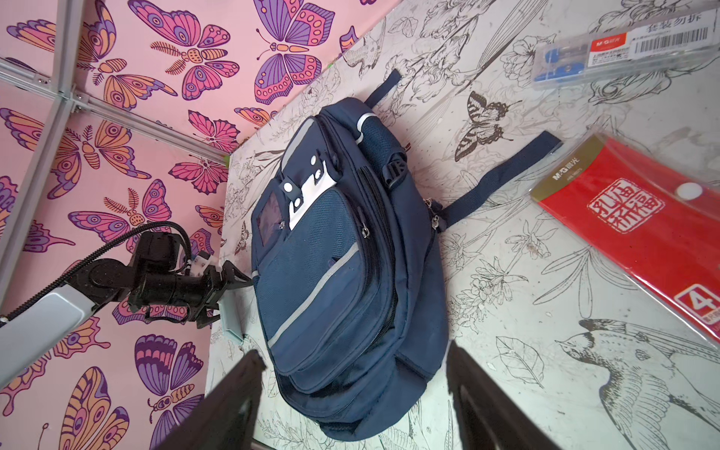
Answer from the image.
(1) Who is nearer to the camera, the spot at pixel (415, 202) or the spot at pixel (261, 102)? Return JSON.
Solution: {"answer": "spot at pixel (415, 202)"}
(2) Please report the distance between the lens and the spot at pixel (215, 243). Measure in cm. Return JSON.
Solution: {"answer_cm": 83.0}
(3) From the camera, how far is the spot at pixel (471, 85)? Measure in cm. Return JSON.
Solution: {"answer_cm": 34.3}
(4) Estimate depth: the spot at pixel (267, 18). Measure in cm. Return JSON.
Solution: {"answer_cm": 51.8}
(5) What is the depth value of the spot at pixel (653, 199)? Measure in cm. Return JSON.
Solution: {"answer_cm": 21.2}
